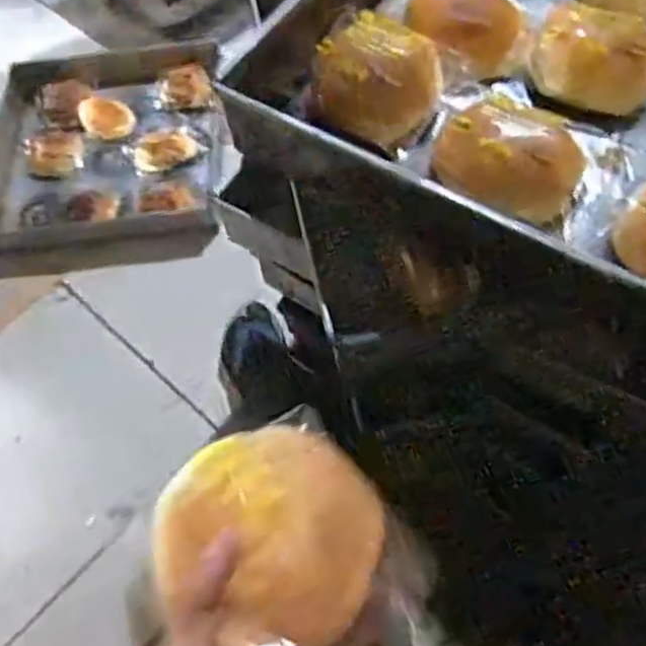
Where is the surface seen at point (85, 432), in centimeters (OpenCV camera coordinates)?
(-36.4, 16.2, 116.7)

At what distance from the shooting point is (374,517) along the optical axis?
1.173 ft

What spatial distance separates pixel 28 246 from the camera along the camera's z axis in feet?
4.251

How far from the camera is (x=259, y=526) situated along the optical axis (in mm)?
360

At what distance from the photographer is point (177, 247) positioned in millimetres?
1264

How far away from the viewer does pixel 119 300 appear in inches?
47.57

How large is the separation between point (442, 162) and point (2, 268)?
1.003 m

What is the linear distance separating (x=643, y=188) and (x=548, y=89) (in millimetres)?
119

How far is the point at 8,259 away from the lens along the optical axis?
1288mm

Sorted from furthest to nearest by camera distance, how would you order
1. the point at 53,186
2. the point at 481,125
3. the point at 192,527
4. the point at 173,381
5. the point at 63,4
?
1. the point at 63,4
2. the point at 53,186
3. the point at 173,381
4. the point at 481,125
5. the point at 192,527

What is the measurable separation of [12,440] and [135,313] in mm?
256

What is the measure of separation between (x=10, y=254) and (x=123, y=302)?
249mm

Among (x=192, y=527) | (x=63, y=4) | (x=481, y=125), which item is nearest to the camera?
(x=192, y=527)

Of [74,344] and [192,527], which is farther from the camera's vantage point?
[74,344]

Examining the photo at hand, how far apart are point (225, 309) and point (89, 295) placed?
0.251 m

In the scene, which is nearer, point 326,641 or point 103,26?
point 326,641

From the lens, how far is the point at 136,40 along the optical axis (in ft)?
5.536

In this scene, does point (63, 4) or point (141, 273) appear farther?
point (63, 4)

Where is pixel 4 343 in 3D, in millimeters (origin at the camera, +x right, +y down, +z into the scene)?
(-505, 25, 1196)

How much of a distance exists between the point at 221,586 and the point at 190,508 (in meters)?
0.046

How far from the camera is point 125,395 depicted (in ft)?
3.851

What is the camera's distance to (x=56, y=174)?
53.64 inches

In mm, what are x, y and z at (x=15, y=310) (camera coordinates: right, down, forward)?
(-559, -30, 1362)
